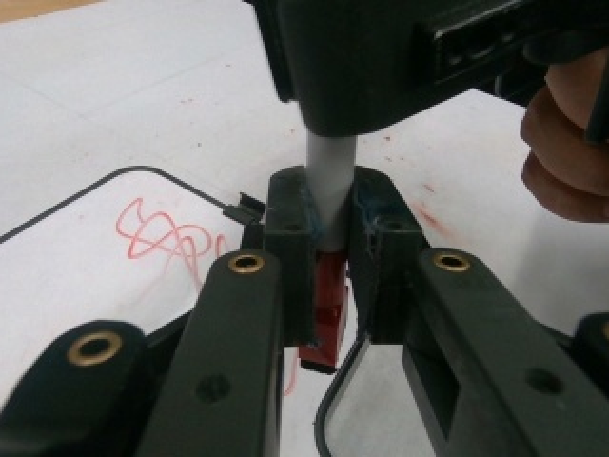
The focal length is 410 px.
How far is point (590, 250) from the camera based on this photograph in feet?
0.85

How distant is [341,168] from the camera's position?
0.304 ft

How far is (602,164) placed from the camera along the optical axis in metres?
0.12

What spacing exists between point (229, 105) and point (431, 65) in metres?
0.27

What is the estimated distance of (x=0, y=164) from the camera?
0.737 feet

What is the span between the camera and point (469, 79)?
68mm

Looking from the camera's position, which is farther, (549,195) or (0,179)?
(0,179)

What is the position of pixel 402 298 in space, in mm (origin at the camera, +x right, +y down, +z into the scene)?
(19, 14, 81)

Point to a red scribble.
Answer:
[158,233]

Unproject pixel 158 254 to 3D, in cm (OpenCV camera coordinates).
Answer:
(-6.9, 1.2, 19.5)

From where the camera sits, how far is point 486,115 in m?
0.37

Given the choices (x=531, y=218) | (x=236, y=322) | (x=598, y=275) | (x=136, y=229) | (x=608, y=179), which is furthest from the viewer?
(x=531, y=218)

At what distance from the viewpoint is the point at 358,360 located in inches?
6.93

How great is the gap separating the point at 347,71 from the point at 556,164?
0.336ft

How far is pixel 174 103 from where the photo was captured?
29.9 centimetres

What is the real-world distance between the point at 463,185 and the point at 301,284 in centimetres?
23.6

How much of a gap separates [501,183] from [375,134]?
0.10m

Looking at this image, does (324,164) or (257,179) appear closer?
(324,164)
